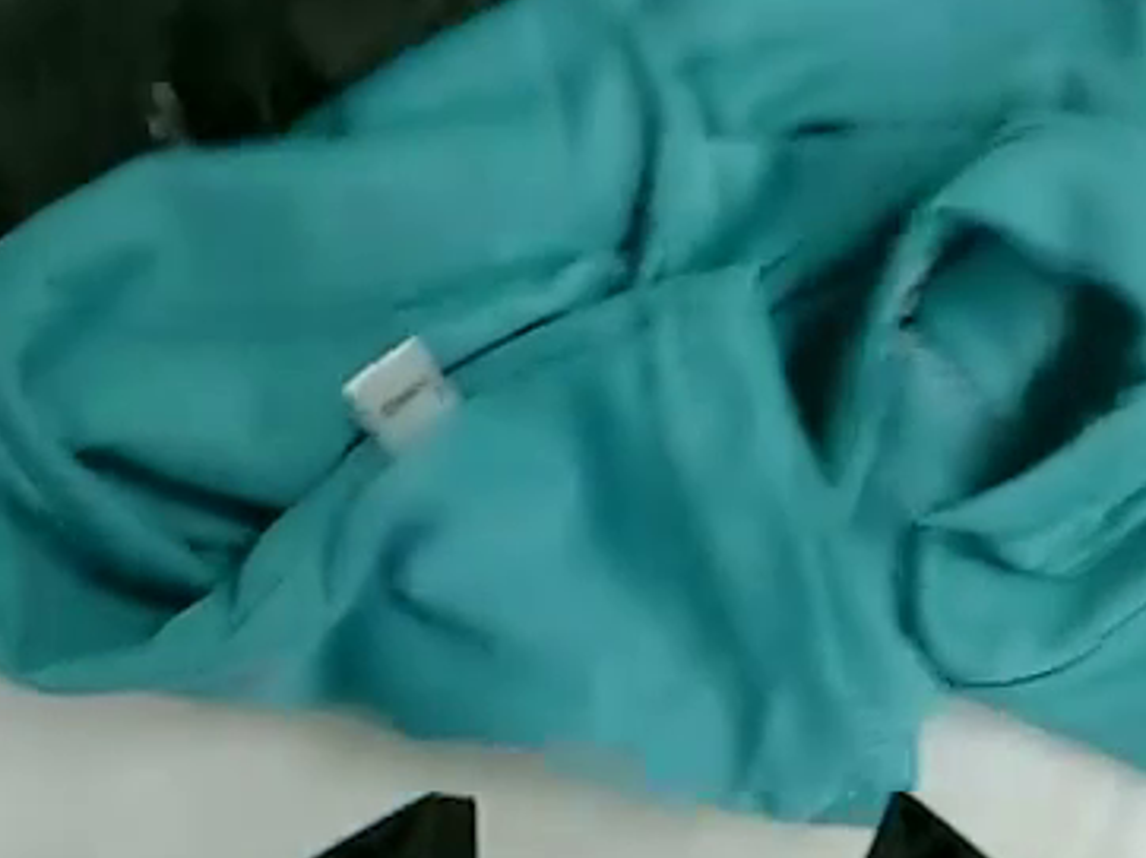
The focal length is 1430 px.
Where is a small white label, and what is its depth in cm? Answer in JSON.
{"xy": [400, 394], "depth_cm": 22.8}
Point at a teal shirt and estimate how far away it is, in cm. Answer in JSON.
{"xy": [831, 242], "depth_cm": 22.3}
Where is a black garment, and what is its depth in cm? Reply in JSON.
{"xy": [77, 23], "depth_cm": 24.3}
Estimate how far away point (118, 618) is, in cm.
25.4
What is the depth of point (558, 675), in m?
0.23
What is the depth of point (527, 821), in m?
0.27
